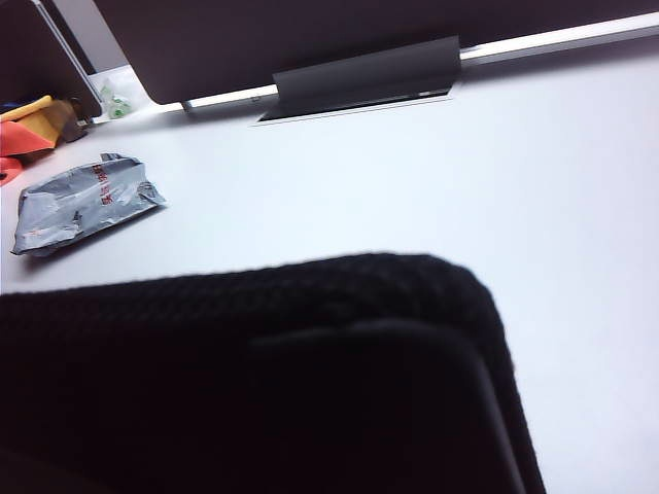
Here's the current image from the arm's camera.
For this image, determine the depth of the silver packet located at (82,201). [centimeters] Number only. 76.4
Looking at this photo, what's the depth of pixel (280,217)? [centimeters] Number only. 58.3
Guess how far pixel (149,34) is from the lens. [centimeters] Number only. 102.0
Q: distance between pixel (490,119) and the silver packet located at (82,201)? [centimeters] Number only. 63.8
